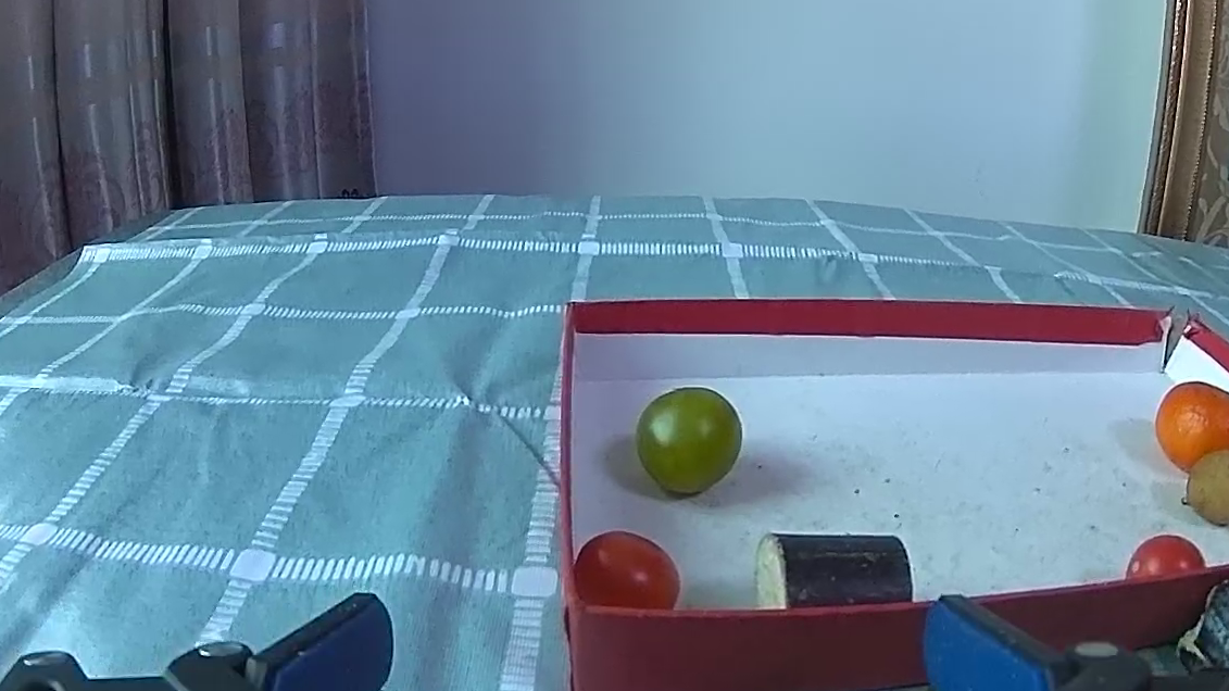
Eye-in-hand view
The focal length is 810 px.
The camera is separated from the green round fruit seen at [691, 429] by 0.256m.
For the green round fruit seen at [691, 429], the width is 0.035m.
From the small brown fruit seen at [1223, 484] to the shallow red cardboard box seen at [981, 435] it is 0.102m.
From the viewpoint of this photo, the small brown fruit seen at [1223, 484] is 0.248m away.
